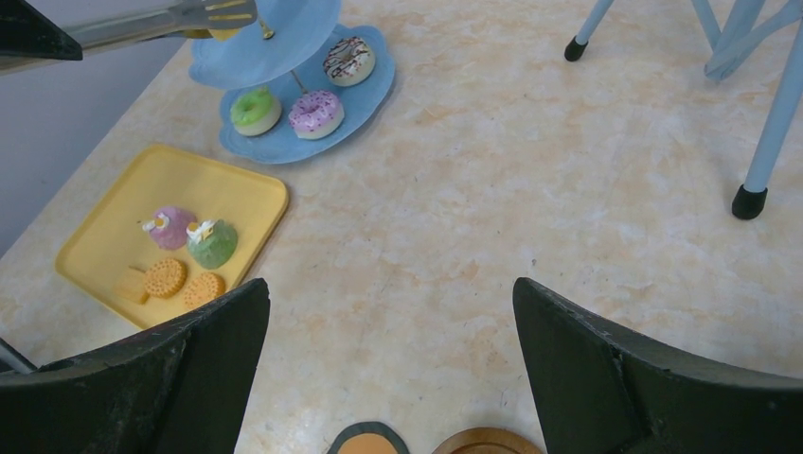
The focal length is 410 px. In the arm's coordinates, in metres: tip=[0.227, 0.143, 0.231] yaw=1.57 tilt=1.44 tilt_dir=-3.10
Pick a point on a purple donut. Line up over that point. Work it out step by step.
Purple donut: pixel (316, 108)
Spot straight below the gripper: (474, 395)
Error right in the image ≈ -0.156 m
Error up in the image ≈ 0.333 m
Image right, in the arm's axes = (cos(yaw), sin(yaw)) = (cos(1.57), sin(1.57)) = (0.001, 1.000)
Image up, in the arm's axes = (-sin(yaw), cos(yaw)) = (-1.000, 0.001)
Move = error right · image right + error up · image up = -0.156 · (0.001, 1.000) + 0.333 · (-1.000, 0.001) = (-0.333, -0.156) m
Target = tip + move = (0.227, 0.143) + (-0.333, -0.156) = (-0.106, -0.013) m
Distance to move = √((-0.333)² + (-0.156)²) = 0.368 m
Already lined up (within 0.02 m)? 0.368 ≥ 0.02, so no
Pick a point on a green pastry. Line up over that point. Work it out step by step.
Green pastry: pixel (213, 235)
Spot straight below the gripper: (474, 395)
Error right in the image ≈ -0.268 m
Error up in the image ≈ 0.174 m
Image right, in the arm's axes = (cos(yaw), sin(yaw)) = (cos(1.57), sin(1.57)) = (0.001, 1.000)
Image up, in the arm's axes = (-sin(yaw), cos(yaw)) = (-1.000, 0.001)
Move = error right · image right + error up · image up = -0.268 · (0.001, 1.000) + 0.174 · (-1.000, 0.001) = (-0.174, -0.268) m
Target = tip + move = (0.227, 0.143) + (-0.174, -0.268) = (0.053, -0.125) m
Distance to move = √((-0.174)² + (-0.268)²) = 0.320 m
Already lined up (within 0.02 m)? 0.320 ≥ 0.02, so no
